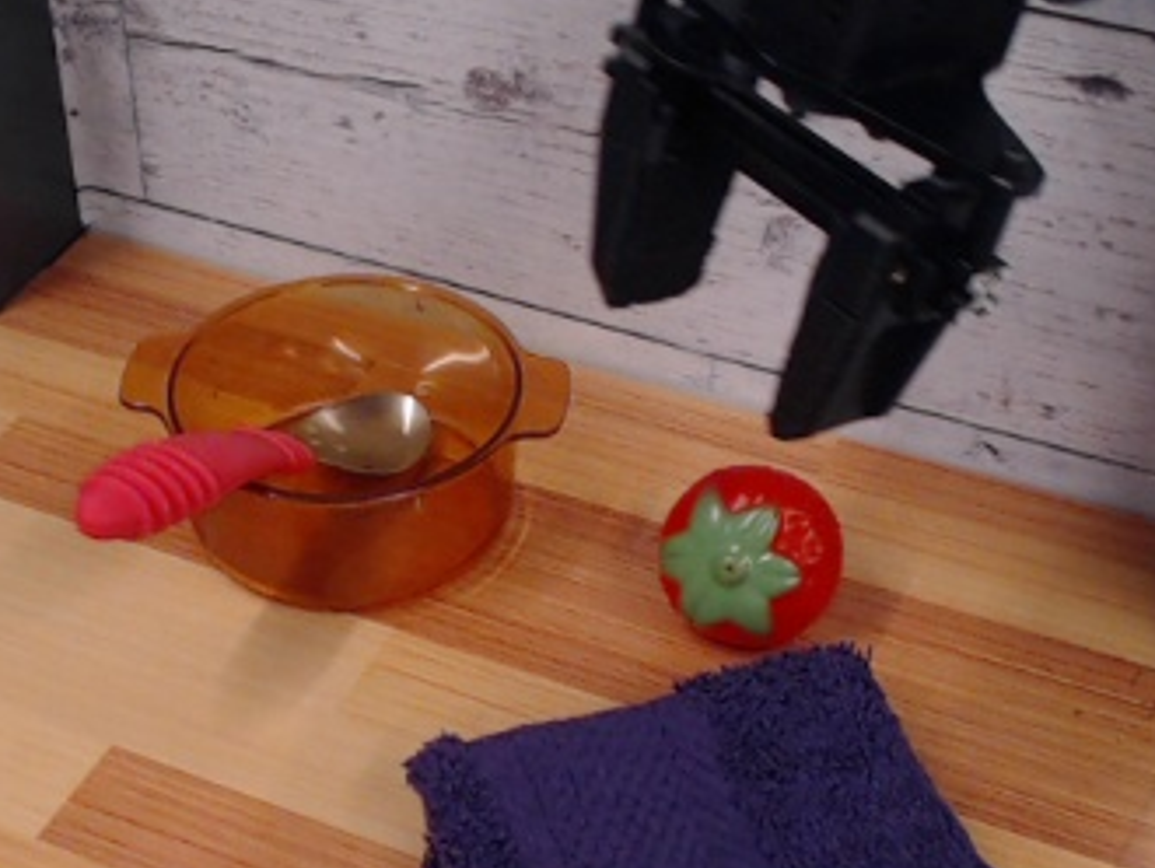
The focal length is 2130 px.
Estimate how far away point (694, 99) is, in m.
0.413
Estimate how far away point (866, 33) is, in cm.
36.9
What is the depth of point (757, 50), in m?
0.384
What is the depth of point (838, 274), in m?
0.382
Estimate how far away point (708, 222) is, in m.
0.442
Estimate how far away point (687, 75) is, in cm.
41.2
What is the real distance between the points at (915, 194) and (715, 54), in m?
0.063
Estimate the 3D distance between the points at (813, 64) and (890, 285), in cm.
4.1
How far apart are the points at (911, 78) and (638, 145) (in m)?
0.056
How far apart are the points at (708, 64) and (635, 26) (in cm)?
1.9
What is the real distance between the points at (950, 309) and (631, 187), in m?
0.076
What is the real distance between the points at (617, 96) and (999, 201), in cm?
8.7
